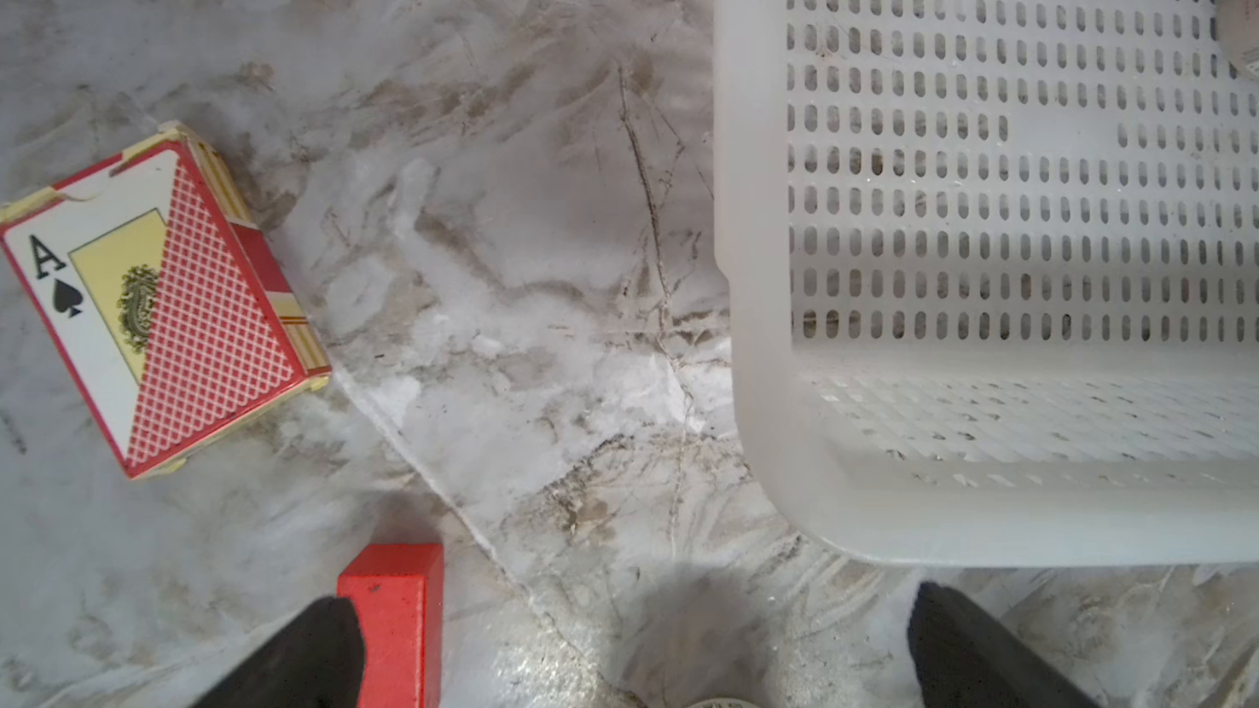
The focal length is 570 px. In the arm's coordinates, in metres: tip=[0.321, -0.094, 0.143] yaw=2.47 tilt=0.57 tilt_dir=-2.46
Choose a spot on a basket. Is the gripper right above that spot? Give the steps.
Basket: pixel (1093, 269)
Spot straight below the gripper: (594, 460)
Error right in the image ≈ 0.209 m
Error up in the image ≈ 0.071 m
Image right, in the arm's axes = (cos(yaw), sin(yaw)) = (cos(2.47), sin(2.47)) = (-0.783, 0.622)
Image up, in the arm's axes = (-sin(yaw), cos(yaw)) = (-0.622, -0.783)
Move = error right * image right + error up * image up = 0.209 * (-0.783, 0.622) + 0.071 * (-0.622, -0.783) = (-0.208, 0.074) m
Target = tip + move = (0.321, -0.094) + (-0.208, 0.074) = (0.113, -0.020) m
Distance to move = sqrt((-0.208)^2 + 0.074^2) = 0.221 m
Lined up (within 0.02 m)? 0.221 >= 0.02, so no
